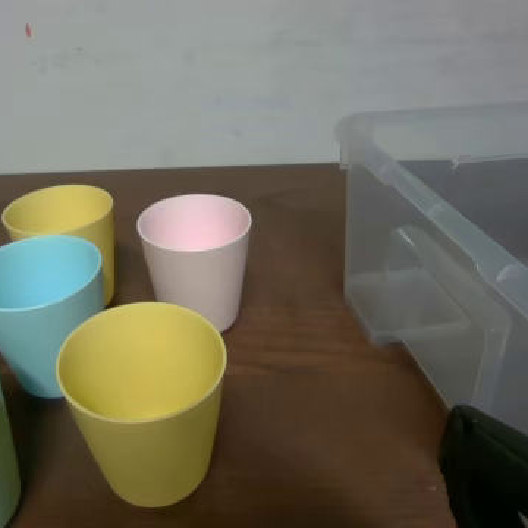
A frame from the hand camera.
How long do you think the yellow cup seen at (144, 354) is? It's 97 mm long.
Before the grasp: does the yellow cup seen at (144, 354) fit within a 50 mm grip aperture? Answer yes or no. No
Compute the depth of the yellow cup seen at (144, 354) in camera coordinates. The camera is 252 mm from the yellow cup seen at (144, 354).
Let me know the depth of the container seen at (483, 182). It's 352 mm away.
